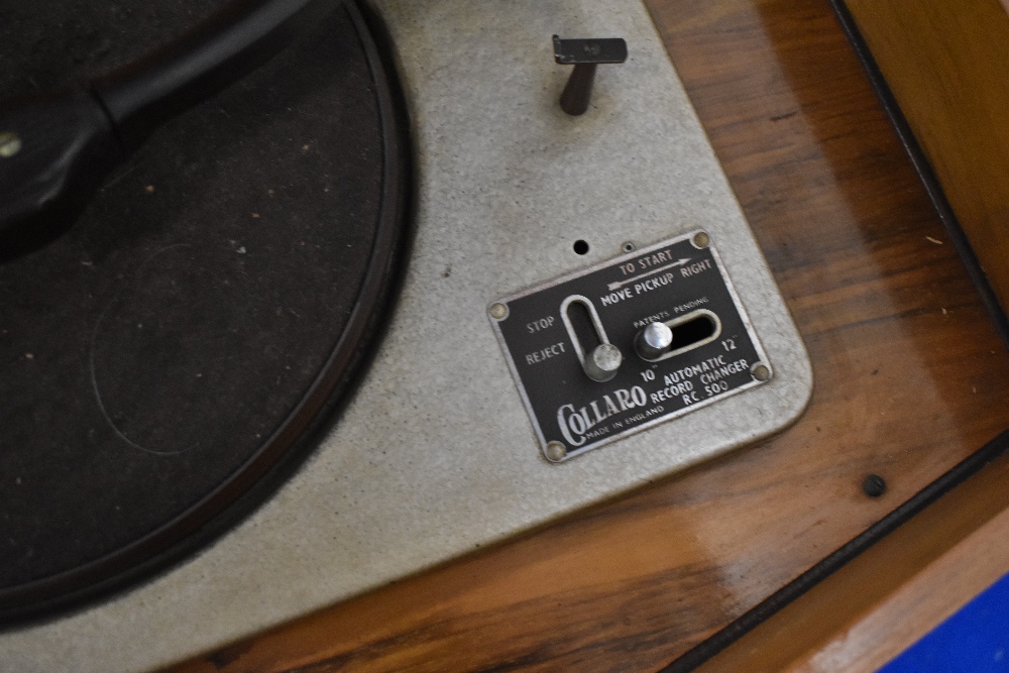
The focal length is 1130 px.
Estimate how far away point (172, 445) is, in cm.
29.9
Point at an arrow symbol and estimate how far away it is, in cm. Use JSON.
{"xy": [647, 274], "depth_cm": 32.7}
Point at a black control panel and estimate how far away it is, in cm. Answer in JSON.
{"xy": [628, 344], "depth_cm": 32.1}
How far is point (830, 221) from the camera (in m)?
0.343
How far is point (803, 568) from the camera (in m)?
0.320
